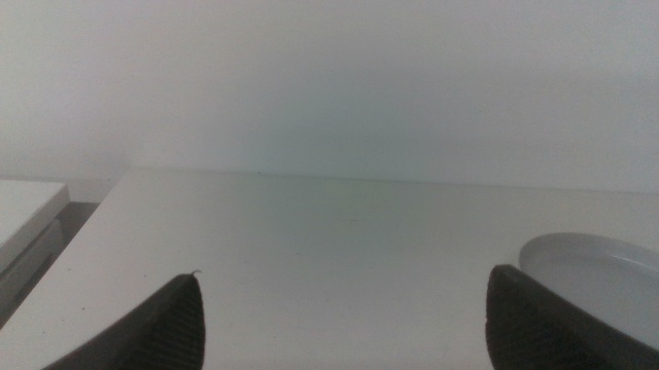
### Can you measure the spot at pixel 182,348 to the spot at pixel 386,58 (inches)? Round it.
About 21 in.

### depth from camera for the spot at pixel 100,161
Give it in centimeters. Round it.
About 62 cm.

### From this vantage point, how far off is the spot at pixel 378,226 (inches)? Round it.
About 21 in.

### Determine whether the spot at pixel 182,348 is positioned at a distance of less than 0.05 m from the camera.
No.

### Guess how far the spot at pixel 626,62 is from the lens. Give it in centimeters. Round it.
About 62 cm.

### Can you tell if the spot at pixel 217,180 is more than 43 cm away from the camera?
Yes.

